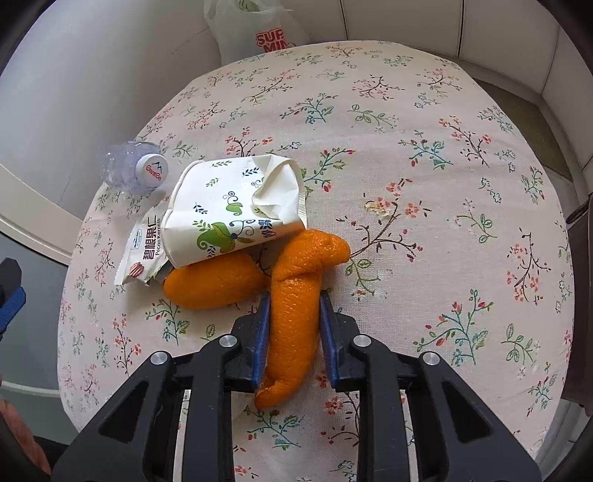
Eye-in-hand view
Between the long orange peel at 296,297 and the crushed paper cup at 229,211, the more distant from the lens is the crushed paper cup.
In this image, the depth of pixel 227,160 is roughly 15.4 centimetres.
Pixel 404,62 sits 19.8 centimetres from the camera.
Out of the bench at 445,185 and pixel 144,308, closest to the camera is the bench at 445,185.
